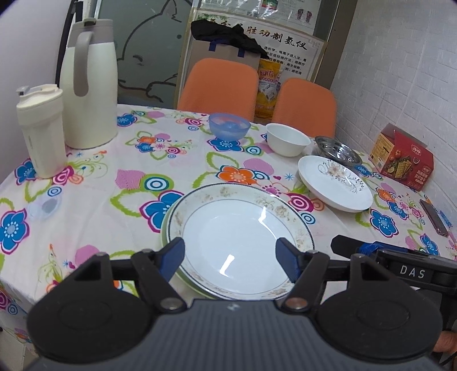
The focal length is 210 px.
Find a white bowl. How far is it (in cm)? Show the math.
Position in the image: (283, 142)
Opposite edges: (267, 134), (304, 148)
Apparent size = √((304 - 267)² + (148 - 134)²) = 40 px
Physical size ≈ 8.9 cm
Depth = focal length · physical size / apparent size = 210 · 8.9 / 40 = 46.7 cm
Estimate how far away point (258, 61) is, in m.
1.111
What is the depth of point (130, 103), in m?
1.409
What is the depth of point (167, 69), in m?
1.295
